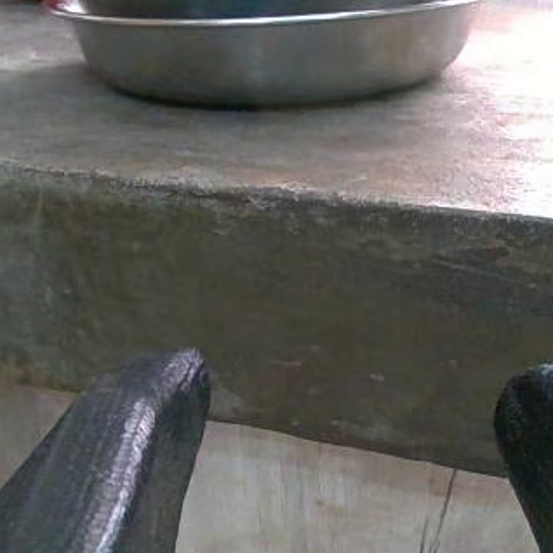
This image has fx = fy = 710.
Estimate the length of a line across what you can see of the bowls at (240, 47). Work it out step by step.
Physical size ≈ 13.3 cm
Edges: (82, 52), (464, 40)
Size in the image = √((464 - 82)² + (52 - 40)²) = 382 px
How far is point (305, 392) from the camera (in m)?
0.20
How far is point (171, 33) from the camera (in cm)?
21.0
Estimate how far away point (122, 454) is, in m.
0.07
